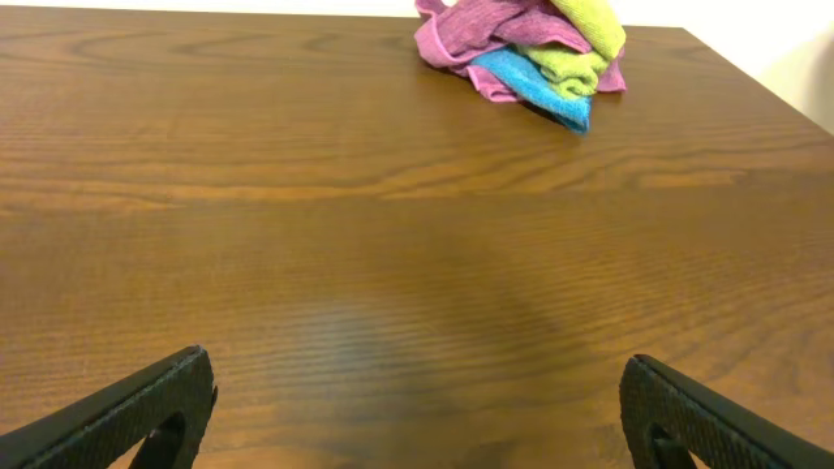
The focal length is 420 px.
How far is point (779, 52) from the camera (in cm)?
71.4
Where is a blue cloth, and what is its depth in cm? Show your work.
Position in the image: (504, 63)
Opposite edges: (486, 52), (588, 119)
Size in pixels = √((588 − 486)² + (119 − 52)²) = 122 px
True size ≈ 12.3 cm
Depth = focal length × true size ÷ size in pixels = 420 × 12.3 ÷ 122 = 42.3 cm
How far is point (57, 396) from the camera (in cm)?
20.8
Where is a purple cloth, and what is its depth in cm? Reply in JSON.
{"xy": [464, 30], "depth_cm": 42.1}
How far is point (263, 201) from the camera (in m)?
0.310
